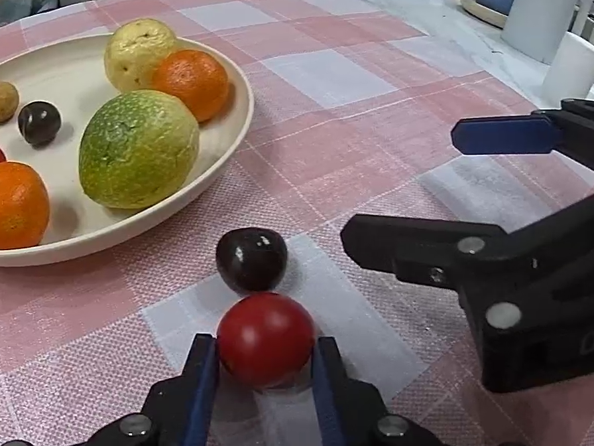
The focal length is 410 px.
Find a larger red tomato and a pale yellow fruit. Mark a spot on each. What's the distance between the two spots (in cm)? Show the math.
Larger red tomato: pixel (266, 336), depth ≈ 11.5 cm
Pale yellow fruit: pixel (140, 45), depth ≈ 19.7 cm
Offset in the image plane ≈ 15.0 cm
Depth offset = 19.7 - 11.5 = 8.2 cm
Distance = √(offset in the image plane² + depth offset²) = √(15.0² + 8.2²) = 17.1 cm
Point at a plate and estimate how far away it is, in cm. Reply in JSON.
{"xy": [63, 72], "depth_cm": 24.1}
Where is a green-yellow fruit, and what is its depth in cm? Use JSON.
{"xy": [140, 141], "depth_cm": 14.0}
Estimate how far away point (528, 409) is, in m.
0.126
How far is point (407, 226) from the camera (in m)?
0.113
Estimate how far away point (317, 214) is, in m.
0.184
